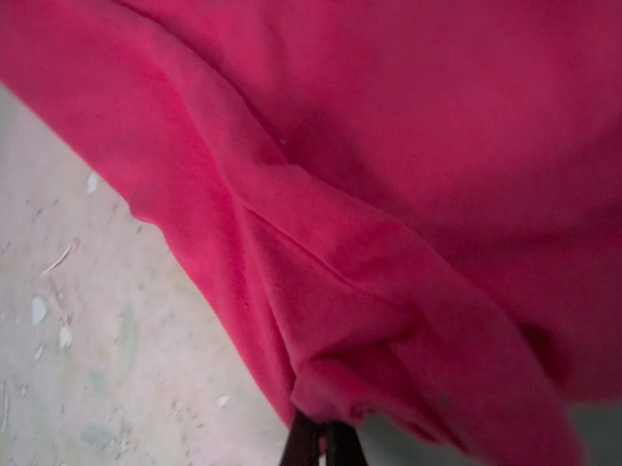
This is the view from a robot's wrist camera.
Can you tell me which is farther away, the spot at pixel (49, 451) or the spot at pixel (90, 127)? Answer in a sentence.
As for the spot at pixel (49, 451) and the spot at pixel (90, 127), the farther away is the spot at pixel (49, 451).

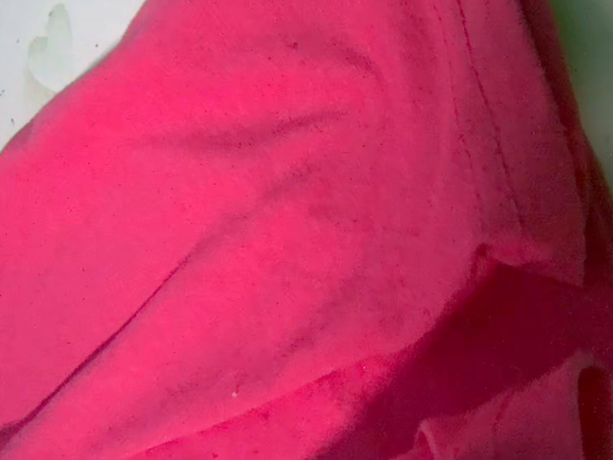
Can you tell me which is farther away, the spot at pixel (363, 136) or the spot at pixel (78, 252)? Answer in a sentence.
As for the spot at pixel (363, 136) and the spot at pixel (78, 252), the farther away is the spot at pixel (78, 252).

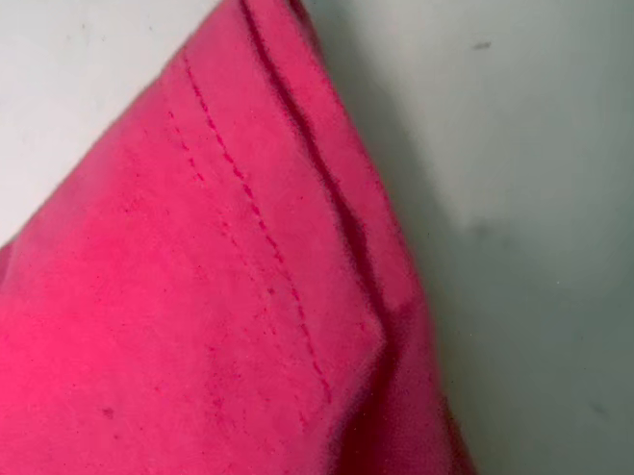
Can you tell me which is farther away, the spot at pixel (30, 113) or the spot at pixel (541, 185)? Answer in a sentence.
As for the spot at pixel (30, 113) and the spot at pixel (541, 185), the farther away is the spot at pixel (30, 113).

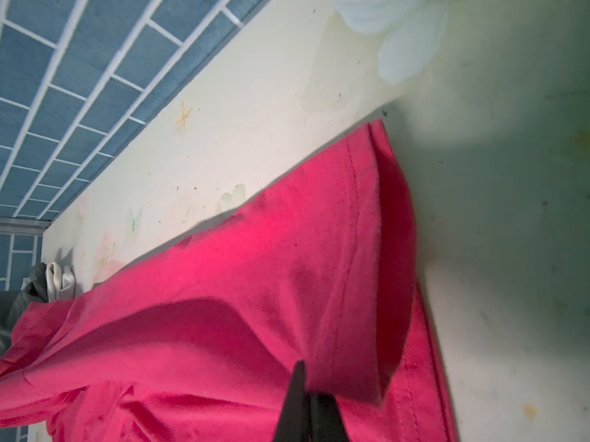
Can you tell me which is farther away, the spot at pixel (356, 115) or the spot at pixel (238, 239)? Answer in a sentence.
As for the spot at pixel (356, 115) and the spot at pixel (238, 239), the farther away is the spot at pixel (238, 239).

